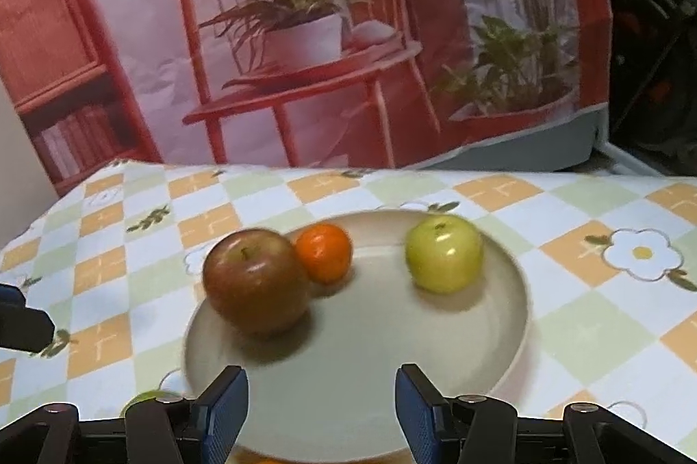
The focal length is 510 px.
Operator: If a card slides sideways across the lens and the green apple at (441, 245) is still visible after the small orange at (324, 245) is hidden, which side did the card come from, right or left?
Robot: Left.
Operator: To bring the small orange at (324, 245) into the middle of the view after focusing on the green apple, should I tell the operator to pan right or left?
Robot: Left.
